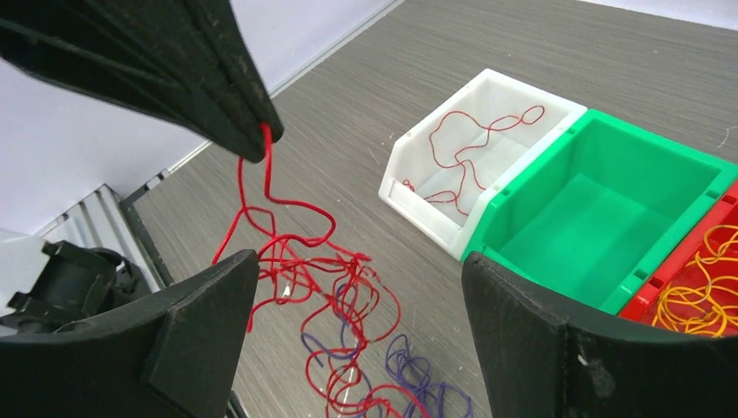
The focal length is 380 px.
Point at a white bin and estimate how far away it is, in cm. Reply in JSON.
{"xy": [495, 96], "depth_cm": 41.7}
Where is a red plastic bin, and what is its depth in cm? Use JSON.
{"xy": [672, 273], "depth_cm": 25.0}
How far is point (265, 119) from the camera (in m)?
0.129
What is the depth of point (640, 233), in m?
0.346
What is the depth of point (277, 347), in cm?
38.4
